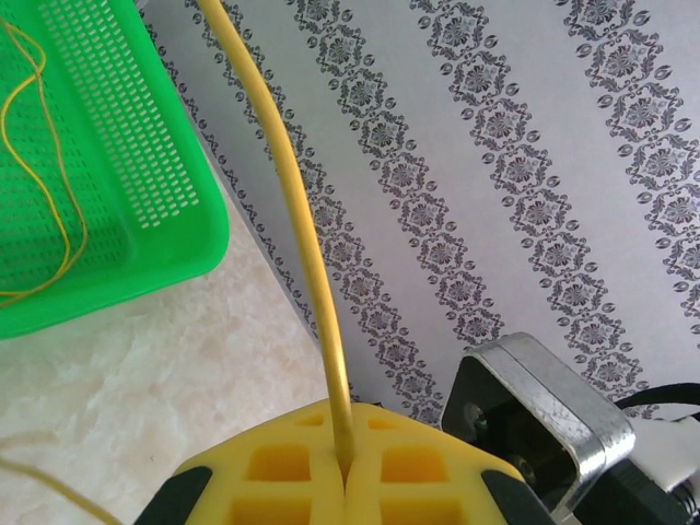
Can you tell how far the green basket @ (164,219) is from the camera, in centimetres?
41.0 cm
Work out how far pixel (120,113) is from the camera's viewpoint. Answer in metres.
0.406 m
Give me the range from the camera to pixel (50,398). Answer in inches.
12.3 in
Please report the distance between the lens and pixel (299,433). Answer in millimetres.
75 mm
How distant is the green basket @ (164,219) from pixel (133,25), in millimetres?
179 mm
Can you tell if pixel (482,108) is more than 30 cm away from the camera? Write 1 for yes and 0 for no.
1
